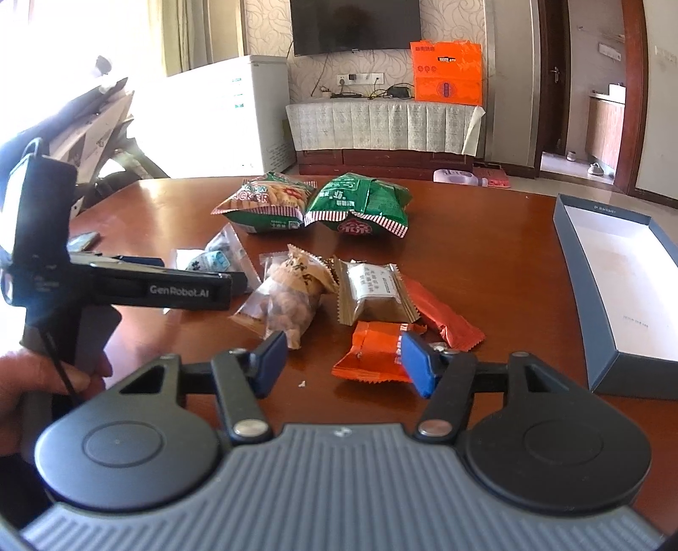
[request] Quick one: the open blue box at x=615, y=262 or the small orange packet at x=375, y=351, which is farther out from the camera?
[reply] The open blue box
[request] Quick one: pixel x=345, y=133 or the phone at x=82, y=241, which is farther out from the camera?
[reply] Pixel x=345, y=133
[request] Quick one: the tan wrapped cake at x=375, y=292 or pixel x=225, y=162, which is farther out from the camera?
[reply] Pixel x=225, y=162
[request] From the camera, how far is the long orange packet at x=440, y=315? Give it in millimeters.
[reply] 229 mm
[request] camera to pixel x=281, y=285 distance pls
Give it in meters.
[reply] 0.227 m
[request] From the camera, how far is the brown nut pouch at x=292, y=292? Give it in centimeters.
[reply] 22.6 cm
